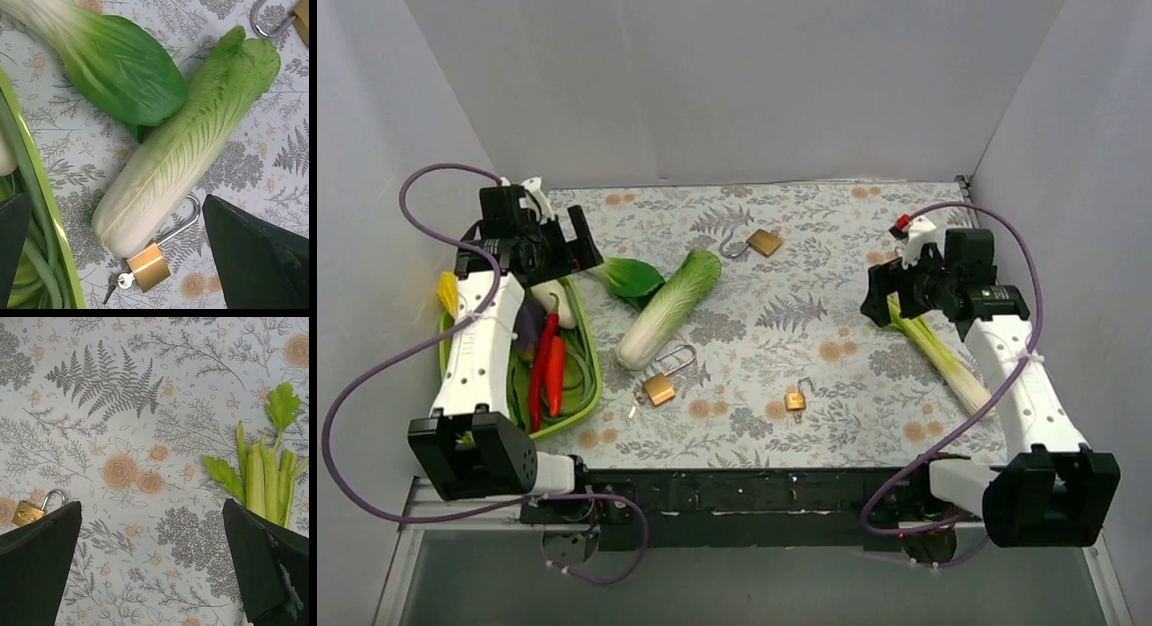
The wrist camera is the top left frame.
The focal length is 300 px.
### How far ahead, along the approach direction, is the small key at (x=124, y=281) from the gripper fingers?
Roughly 0.052 metres

